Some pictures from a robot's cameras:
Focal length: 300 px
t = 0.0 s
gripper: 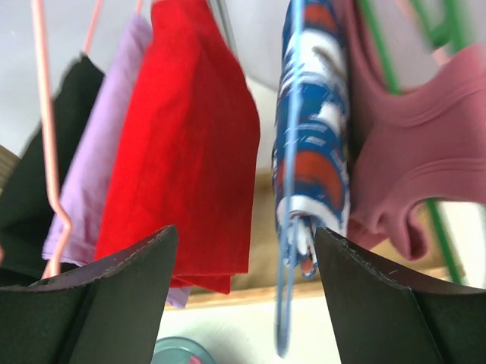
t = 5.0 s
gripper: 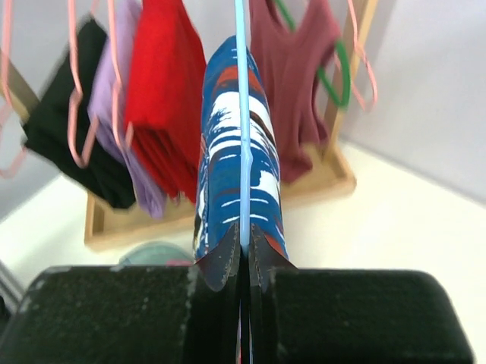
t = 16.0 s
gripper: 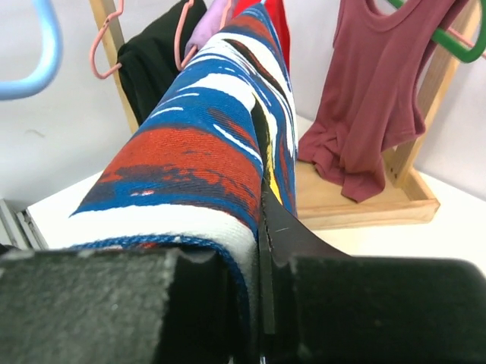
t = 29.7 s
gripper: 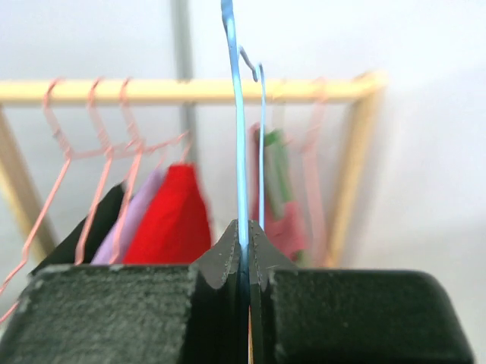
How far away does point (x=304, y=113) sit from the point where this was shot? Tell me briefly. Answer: The camera is 62.8 centimeters from point (x=304, y=113).
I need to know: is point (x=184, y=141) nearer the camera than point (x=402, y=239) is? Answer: No.
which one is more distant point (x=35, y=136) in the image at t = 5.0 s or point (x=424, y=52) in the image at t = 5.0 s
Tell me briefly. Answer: Point (x=424, y=52) in the image at t = 5.0 s, by depth.
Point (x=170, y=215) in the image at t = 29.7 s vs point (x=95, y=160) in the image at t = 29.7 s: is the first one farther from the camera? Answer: No.
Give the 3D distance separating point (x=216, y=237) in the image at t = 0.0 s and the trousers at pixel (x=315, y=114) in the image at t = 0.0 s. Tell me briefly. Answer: 16.2 centimeters or so.
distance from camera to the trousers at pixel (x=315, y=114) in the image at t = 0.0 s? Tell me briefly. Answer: It's 25.6 centimeters away.
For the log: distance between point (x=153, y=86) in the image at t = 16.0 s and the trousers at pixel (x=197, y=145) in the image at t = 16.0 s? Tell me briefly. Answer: My estimate is 37.3 centimeters.
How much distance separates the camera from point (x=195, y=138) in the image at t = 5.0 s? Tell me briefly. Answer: It's roughly 46.1 centimeters from the lens.
